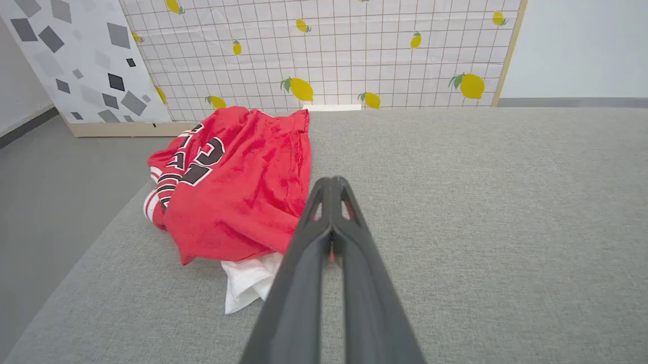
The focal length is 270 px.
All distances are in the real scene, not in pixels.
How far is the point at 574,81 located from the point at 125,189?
1.730 m

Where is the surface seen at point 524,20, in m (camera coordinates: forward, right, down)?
(0.883, 0.694, -0.557)

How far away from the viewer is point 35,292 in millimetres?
656

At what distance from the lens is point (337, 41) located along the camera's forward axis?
83.9 cm

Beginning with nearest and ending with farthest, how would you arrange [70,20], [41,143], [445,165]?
[445,165]
[70,20]
[41,143]

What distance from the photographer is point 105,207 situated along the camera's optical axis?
2.874 ft

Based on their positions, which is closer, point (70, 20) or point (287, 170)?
point (287, 170)

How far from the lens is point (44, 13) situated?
846mm

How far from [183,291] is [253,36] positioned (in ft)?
2.773

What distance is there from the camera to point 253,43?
0.866 meters

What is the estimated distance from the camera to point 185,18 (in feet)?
2.718

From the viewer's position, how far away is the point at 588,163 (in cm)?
30.6

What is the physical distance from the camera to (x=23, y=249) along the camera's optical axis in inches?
30.11

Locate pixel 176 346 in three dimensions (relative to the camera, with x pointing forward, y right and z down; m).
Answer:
(0.209, -0.114, 0.127)

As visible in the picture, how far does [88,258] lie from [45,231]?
0.814 metres

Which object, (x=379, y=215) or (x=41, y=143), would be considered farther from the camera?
(x=41, y=143)

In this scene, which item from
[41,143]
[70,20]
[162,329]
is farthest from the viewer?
[41,143]

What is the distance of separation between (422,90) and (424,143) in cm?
64.3

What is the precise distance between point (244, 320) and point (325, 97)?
2.829 ft

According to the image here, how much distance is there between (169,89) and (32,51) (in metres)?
0.567

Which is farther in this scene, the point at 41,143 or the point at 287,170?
the point at 41,143

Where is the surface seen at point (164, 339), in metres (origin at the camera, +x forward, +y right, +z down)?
(0.214, -0.126, 0.125)

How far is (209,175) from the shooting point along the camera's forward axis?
11.03 inches
